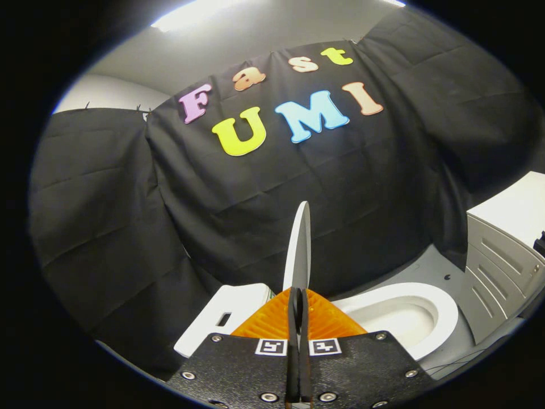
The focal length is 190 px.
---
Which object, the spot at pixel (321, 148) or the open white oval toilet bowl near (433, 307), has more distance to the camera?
Of the spot at pixel (321, 148) and the open white oval toilet bowl near (433, 307), the more distant from the viewpoint is the spot at pixel (321, 148).
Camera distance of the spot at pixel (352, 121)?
The range from the camera to the spot at pixel (352, 121) is 901 millimeters.
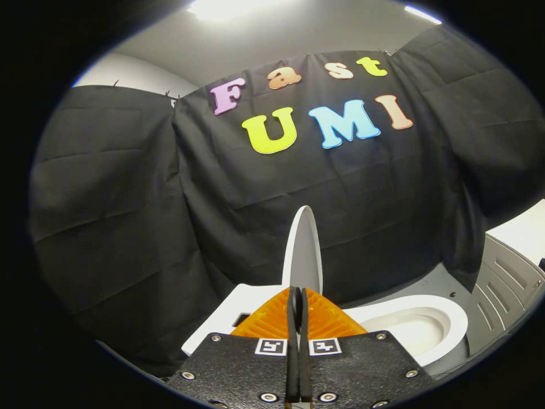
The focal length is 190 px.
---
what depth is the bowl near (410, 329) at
The depth of the bowl near (410, 329) is 276 millimeters.
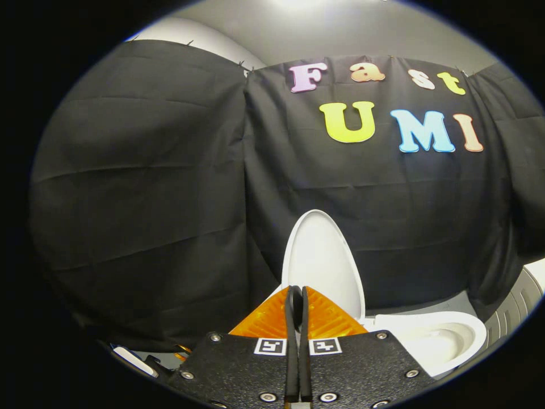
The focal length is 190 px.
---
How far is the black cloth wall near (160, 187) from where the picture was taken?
The distance from the camera to the black cloth wall near (160, 187) is 639 millimeters.
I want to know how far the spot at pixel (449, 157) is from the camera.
In this image, the depth of the spot at pixel (449, 157) is roughly 637 millimeters.
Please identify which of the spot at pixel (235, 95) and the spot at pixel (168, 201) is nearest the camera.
From the camera's viewpoint, the closer of the spot at pixel (235, 95) and the spot at pixel (168, 201) is the spot at pixel (168, 201).
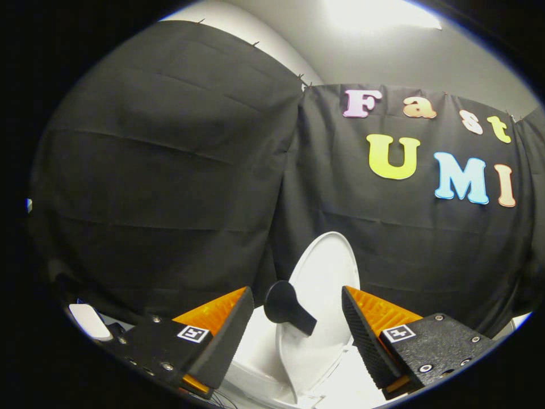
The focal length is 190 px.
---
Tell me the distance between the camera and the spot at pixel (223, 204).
The depth of the spot at pixel (223, 204) is 822 millimeters.
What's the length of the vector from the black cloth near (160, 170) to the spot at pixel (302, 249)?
distance from the black cloth near (160, 170) to the spot at pixel (302, 249) is roughly 809 millimeters
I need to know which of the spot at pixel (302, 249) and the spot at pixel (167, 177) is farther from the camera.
Checking the spot at pixel (302, 249) against the spot at pixel (167, 177), the farther from the camera turns out to be the spot at pixel (302, 249).
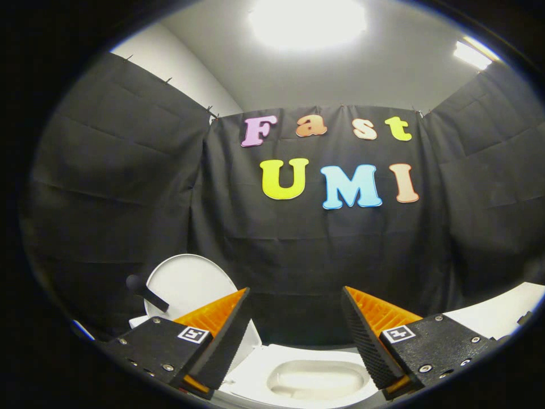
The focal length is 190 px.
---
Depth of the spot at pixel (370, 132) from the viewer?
Relative to the camera, the spot at pixel (370, 132) sits at a depth of 1111 millimeters.
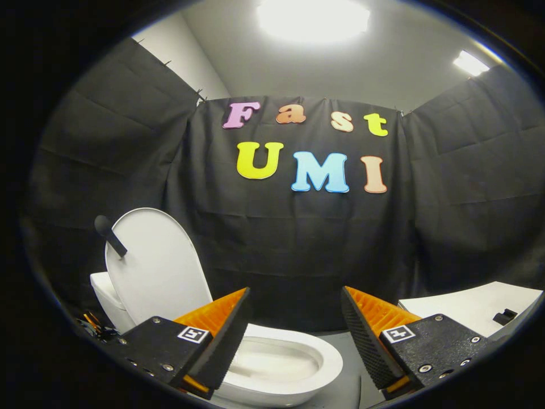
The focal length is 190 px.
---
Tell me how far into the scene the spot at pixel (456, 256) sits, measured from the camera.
The spot at pixel (456, 256) sits 546 millimeters from the camera.
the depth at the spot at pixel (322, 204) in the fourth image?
Along the camera's viewing axis, the spot at pixel (322, 204) in the fourth image is 981 millimeters out.
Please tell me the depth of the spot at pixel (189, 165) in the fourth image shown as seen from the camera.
The picture puts the spot at pixel (189, 165) in the fourth image shown at a depth of 699 millimeters.
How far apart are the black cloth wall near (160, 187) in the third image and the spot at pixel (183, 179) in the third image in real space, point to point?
The real-world distance between the black cloth wall near (160, 187) in the third image and the spot at pixel (183, 179) in the third image is approximately 117 millimeters.
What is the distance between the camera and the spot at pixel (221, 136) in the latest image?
The spot at pixel (221, 136) in the latest image appears at a camera distance of 1231 millimeters.
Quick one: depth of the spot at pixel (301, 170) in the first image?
The spot at pixel (301, 170) in the first image sits 956 millimeters from the camera.
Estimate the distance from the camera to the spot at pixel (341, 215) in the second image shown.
The camera depth at the spot at pixel (341, 215) in the second image shown is 925 millimeters.
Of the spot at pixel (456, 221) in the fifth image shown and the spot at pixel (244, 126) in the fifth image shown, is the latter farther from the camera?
Yes
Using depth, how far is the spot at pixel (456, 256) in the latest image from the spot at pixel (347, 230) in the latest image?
Straight-line distance, the spot at pixel (456, 256) in the latest image to the spot at pixel (347, 230) in the latest image: 673 millimeters.
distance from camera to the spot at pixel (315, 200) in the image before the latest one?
From the look of it, the spot at pixel (315, 200) in the image before the latest one is 1051 millimeters from the camera.
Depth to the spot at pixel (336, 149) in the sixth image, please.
The camera sees the spot at pixel (336, 149) in the sixth image at a depth of 1151 millimeters.
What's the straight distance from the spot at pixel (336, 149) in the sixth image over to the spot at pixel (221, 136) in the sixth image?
The segment joining the spot at pixel (336, 149) in the sixth image and the spot at pixel (221, 136) in the sixth image has a length of 820 millimeters.
